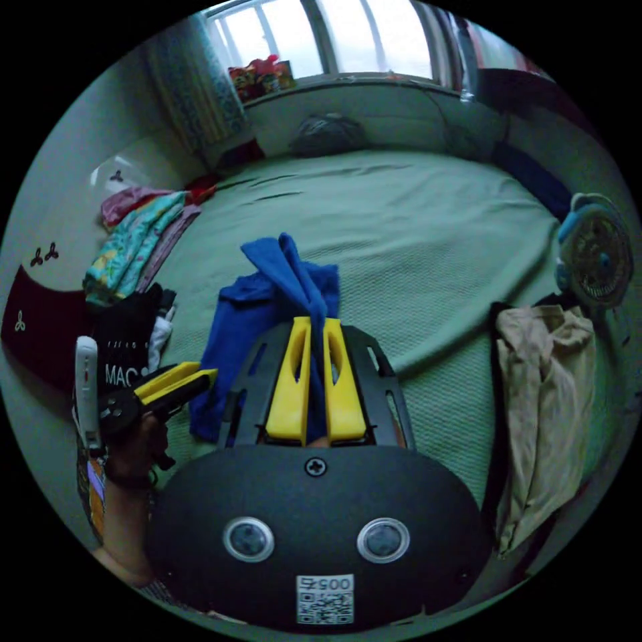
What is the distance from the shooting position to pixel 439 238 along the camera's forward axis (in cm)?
36.5

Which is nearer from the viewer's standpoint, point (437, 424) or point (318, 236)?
point (437, 424)

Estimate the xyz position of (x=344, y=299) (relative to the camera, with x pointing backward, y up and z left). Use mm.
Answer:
(-339, 48, -38)

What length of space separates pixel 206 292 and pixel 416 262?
499 mm

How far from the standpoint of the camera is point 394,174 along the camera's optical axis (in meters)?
0.60

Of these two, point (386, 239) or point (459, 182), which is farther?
point (459, 182)

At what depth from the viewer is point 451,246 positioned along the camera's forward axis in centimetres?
35.0

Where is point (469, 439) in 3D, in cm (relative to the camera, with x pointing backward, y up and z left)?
(-19.5, -16.8, -21.8)

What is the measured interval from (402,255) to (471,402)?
306 mm

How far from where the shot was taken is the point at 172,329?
38.2cm

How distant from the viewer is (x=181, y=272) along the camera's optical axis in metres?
0.51

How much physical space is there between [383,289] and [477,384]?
233mm

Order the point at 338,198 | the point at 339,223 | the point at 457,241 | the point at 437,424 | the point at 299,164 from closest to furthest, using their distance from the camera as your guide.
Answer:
1. the point at 437,424
2. the point at 457,241
3. the point at 339,223
4. the point at 338,198
5. the point at 299,164

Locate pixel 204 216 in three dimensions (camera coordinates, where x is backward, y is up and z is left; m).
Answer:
(-0.716, 0.538, 0.583)

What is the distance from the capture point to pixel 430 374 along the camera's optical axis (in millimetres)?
251

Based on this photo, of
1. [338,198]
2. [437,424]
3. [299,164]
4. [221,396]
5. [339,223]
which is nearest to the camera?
[437,424]

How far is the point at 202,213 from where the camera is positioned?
0.75m

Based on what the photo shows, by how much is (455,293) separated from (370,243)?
8.33 inches

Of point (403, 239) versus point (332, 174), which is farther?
point (332, 174)

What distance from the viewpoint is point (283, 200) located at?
1.935 ft

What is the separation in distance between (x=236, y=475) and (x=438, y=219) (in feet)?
1.97

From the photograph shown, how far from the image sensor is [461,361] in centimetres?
24.6

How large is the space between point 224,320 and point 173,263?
0.52 m
